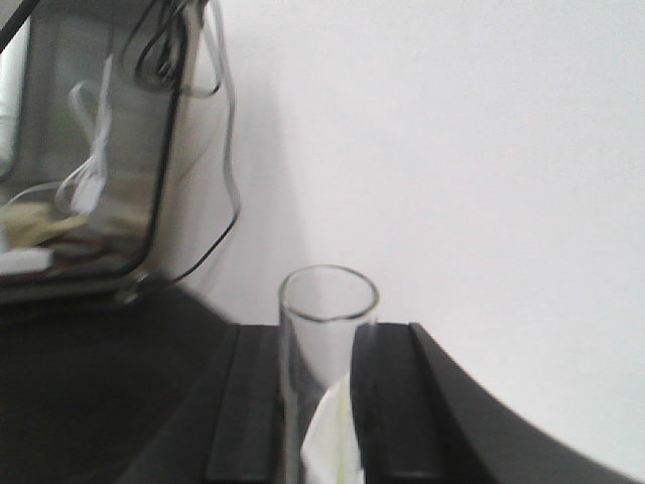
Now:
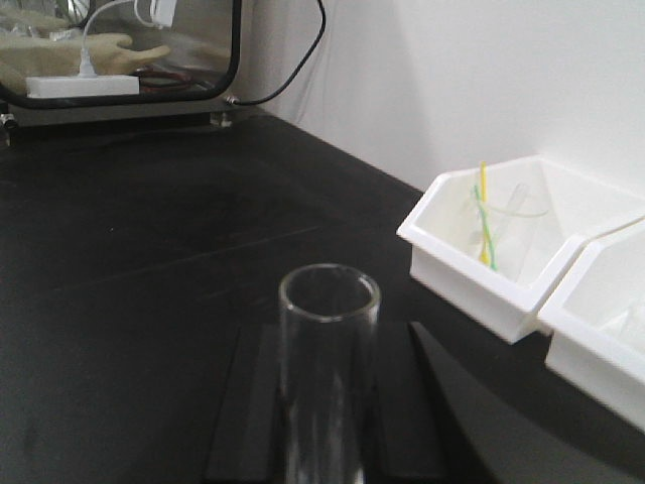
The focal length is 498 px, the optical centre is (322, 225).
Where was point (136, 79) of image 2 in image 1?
[47, 253]
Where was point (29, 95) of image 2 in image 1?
out of view
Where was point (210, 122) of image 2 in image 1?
[112, 299]
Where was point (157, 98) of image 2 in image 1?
[65, 274]
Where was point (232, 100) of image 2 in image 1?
[141, 278]
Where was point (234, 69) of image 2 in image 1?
[148, 248]
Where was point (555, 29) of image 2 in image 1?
[422, 260]
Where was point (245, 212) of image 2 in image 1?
[139, 411]
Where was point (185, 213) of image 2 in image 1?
[76, 414]
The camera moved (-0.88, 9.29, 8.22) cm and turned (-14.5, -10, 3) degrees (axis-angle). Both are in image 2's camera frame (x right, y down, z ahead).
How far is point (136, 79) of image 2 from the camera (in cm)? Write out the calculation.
Same point in image 1: (47, 253)
Lens distortion: small
With the camera's turn undone = (47, 253) rotated by (14.5, 10, -3) degrees = (147, 140)
Shift in y = 140 - 79 = 61 px
Pixels from centre = 140 - 225 = -85 px
Depth = (focal length * move down - pixels from centre * move ahead) / shift = (498 * 9.29 - (-85) * 8.22) / 61 = (4626.42 - (-698.7)) / 61 = 5325.12 / 61 = 87.3 cm
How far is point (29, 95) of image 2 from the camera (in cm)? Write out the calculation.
Same point in image 1: out of view, so can't triangulate
Estimated depth ≈ 74.9 cm
